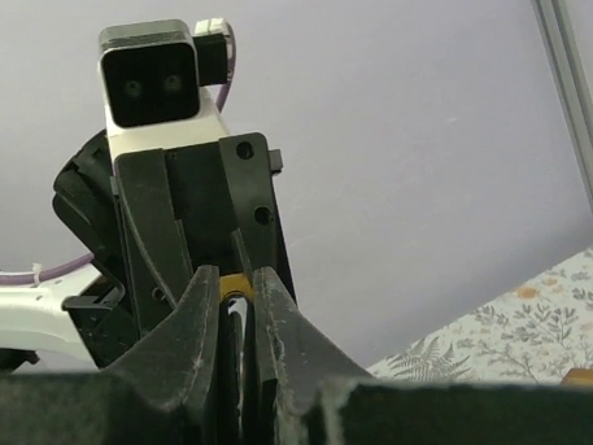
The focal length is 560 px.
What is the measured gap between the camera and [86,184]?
314 mm

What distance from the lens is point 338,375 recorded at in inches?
3.17

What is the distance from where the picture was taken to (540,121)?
2.967ft

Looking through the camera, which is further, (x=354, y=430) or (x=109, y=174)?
(x=109, y=174)

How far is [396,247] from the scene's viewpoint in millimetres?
892

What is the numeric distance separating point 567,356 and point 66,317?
24.20 inches

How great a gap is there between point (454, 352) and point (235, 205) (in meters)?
0.67

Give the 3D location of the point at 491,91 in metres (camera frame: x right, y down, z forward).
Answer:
(0.290, -0.198, 0.870)

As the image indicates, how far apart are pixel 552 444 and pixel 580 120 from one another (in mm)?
978

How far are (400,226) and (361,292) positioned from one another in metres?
0.12

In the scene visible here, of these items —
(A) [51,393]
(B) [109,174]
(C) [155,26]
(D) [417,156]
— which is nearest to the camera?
(A) [51,393]

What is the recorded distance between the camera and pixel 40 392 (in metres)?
0.03

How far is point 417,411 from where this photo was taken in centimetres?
3.4

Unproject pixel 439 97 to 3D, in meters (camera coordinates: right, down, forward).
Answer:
(0.209, -0.185, 0.852)

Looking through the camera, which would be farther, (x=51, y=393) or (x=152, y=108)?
(x=152, y=108)

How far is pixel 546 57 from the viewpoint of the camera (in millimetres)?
881

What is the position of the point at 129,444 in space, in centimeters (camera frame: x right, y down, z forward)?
(-1.0, 1.3, 3.3)

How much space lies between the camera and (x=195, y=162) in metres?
0.25

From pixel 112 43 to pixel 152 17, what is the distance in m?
0.54

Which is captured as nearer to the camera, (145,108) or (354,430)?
(354,430)

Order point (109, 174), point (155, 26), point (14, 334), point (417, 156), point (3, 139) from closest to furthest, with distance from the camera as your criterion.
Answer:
point (155, 26), point (109, 174), point (14, 334), point (3, 139), point (417, 156)

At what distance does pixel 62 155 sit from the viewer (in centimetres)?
73.0

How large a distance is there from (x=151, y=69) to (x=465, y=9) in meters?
0.70
